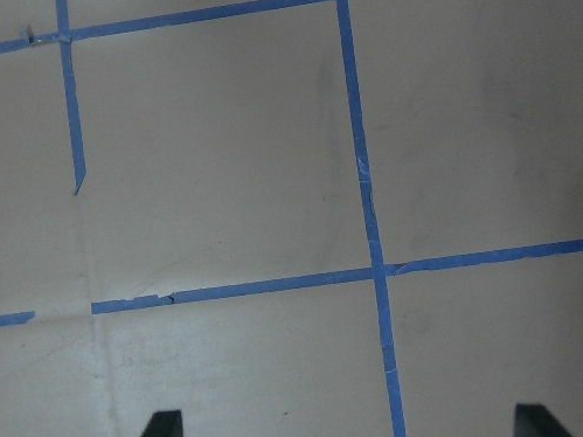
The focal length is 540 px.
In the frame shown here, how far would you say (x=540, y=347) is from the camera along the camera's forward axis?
444mm

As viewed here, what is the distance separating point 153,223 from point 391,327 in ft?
0.73

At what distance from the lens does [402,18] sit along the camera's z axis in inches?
17.93

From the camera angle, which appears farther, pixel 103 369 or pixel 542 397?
pixel 103 369

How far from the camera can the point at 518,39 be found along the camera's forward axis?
44.7 cm

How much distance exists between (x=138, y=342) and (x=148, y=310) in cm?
3.0

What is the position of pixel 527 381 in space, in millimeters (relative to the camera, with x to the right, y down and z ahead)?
(196, 135, 445)

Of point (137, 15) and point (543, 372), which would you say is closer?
point (543, 372)

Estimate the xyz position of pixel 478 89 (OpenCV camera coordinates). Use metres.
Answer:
(0.156, -0.108, 0.450)

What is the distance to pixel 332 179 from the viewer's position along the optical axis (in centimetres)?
45.9

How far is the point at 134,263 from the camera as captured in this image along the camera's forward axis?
0.47m

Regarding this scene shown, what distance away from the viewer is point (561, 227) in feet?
1.46

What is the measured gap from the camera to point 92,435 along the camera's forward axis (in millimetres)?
475

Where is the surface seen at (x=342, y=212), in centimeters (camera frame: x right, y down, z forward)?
(4.3, -0.5, 45.8)

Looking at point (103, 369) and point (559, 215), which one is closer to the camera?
point (559, 215)

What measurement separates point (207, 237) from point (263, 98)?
0.420ft

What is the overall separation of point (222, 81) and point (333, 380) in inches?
10.69

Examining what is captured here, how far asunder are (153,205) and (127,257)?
0.167 ft

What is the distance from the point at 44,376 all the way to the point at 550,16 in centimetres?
52.9

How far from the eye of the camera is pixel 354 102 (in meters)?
0.46

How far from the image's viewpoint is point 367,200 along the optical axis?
457 millimetres
